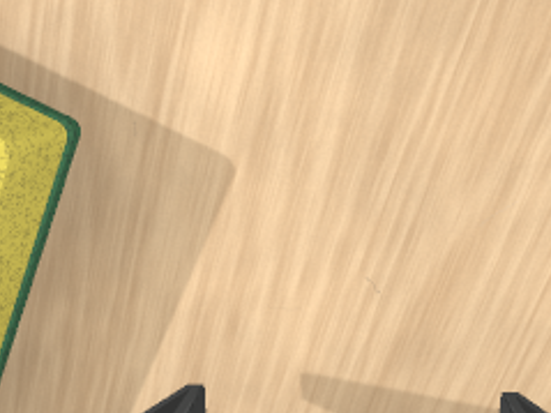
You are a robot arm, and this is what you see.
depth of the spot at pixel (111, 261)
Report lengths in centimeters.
That's 17.4 centimeters.
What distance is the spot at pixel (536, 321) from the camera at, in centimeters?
The spot at pixel (536, 321) sits about 15.5 centimeters away.
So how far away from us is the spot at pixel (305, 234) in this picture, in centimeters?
Somewhere near 16.1 centimeters.
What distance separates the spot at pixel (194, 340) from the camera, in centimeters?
The spot at pixel (194, 340) sits about 17.7 centimeters away.
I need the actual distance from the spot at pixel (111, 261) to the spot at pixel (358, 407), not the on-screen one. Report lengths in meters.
0.086 meters
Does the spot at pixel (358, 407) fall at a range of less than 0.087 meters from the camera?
No.
